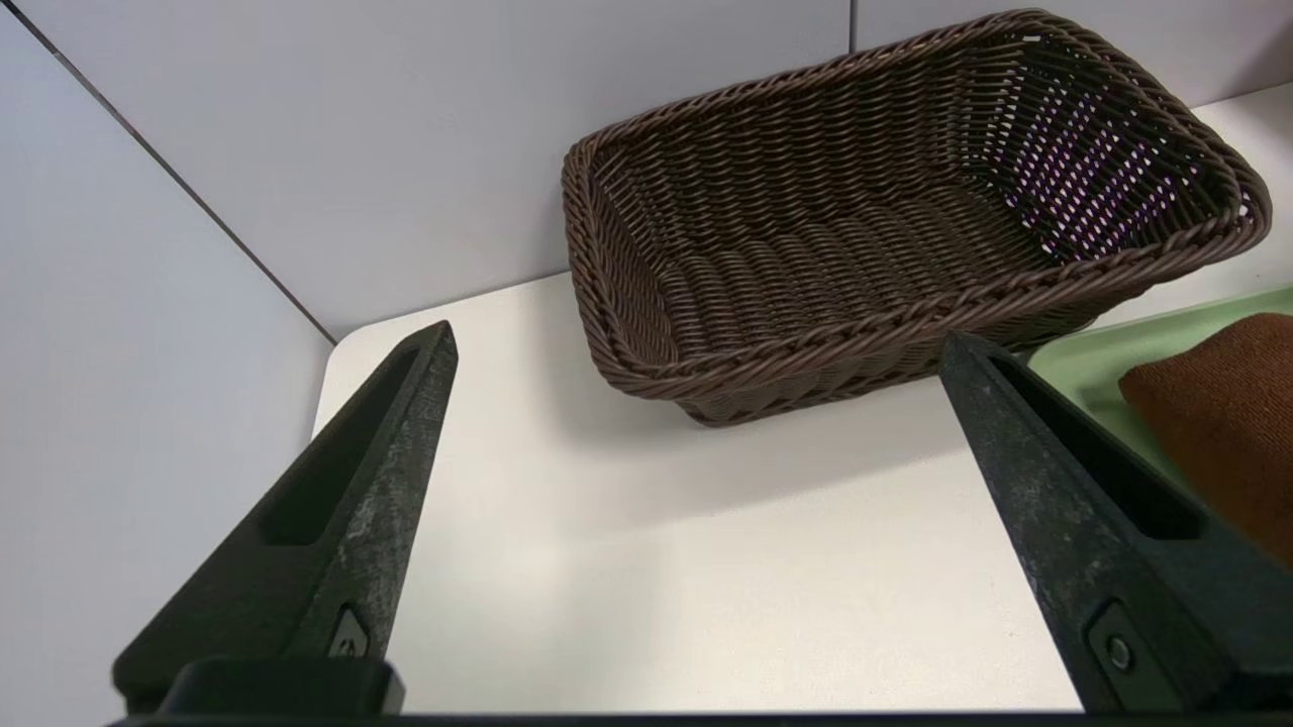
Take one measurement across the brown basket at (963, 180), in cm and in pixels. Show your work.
Real span ≈ 29.6 cm
Edges: (578, 300), (1206, 128)
Span in pixels = √((1206 − 578)² + (300 − 128)²) = 651 px
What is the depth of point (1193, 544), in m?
0.071
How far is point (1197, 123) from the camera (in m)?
0.293
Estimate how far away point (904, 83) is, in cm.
38.4
